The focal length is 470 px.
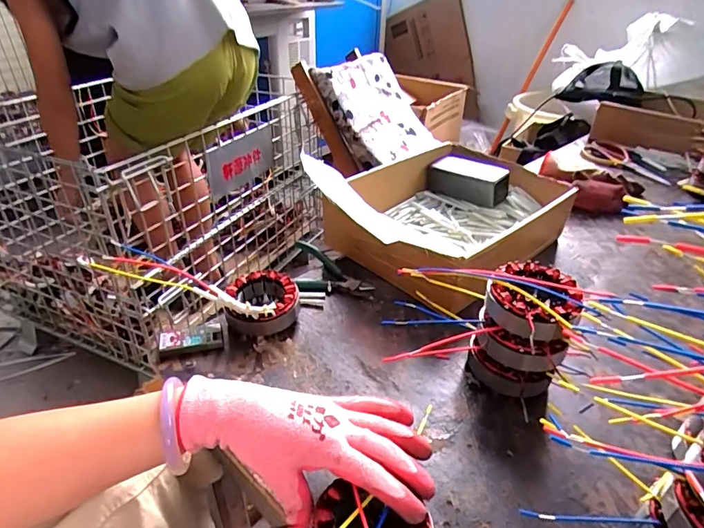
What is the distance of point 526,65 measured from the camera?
1.835 metres

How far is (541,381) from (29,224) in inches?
46.15

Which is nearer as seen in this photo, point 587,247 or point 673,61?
point 587,247

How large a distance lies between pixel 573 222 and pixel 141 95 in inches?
32.70

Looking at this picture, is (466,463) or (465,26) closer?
(466,463)

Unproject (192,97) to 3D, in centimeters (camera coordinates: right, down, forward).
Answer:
(-30.5, -31.8, 89.0)

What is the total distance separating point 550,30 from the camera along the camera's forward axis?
1.747m

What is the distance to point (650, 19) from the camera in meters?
1.325

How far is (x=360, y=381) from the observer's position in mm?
487

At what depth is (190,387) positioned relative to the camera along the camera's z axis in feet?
1.131

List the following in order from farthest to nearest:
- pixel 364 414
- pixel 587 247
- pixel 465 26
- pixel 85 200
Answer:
pixel 465 26
pixel 85 200
pixel 587 247
pixel 364 414

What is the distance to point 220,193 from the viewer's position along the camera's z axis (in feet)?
3.806

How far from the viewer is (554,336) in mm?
423

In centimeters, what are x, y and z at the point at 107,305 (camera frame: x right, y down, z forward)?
(-57.4, 9.8, 109.4)

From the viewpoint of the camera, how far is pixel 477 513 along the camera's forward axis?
14.85 inches

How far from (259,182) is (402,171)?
61.3 centimetres

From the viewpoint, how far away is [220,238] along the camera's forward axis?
3.810ft

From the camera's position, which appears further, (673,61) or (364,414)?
(673,61)

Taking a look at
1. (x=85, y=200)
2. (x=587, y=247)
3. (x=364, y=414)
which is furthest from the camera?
(x=85, y=200)

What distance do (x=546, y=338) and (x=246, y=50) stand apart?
0.807 meters

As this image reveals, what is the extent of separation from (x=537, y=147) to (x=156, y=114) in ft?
3.181

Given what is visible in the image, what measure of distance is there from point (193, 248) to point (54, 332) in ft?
1.583

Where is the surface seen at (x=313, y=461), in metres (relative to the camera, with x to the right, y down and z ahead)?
(-0.028, 0.143, 0.337)
